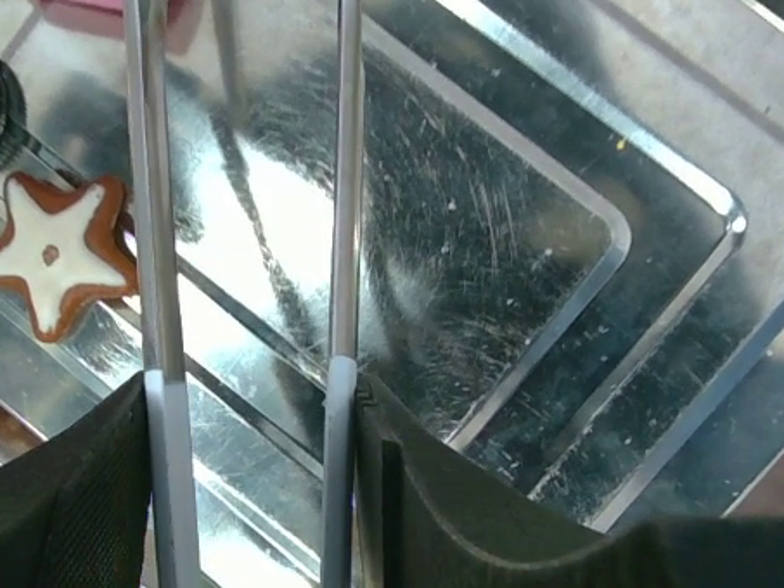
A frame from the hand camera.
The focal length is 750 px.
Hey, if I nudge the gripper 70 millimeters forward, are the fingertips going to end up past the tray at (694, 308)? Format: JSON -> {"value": true}
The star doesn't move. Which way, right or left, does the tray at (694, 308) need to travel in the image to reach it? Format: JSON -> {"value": "left"}
